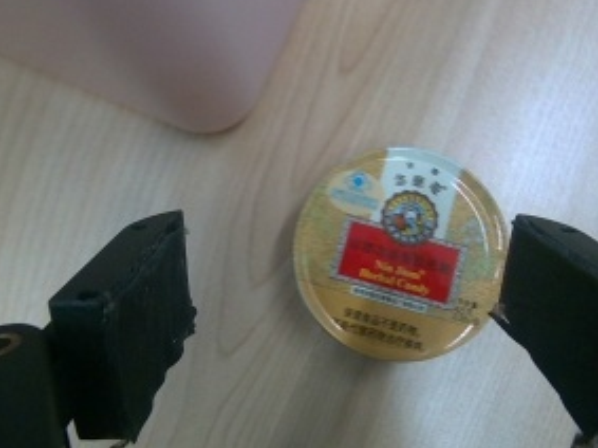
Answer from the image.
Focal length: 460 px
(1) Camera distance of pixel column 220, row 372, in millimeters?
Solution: Around 171 mm.
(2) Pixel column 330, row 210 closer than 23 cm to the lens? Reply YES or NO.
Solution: YES.
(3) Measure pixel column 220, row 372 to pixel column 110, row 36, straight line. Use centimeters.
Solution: Around 11.9 cm.
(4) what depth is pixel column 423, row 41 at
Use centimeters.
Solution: Around 17.9 cm.
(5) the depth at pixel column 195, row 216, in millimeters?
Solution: Around 178 mm.
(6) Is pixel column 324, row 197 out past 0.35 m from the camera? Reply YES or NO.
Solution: NO.
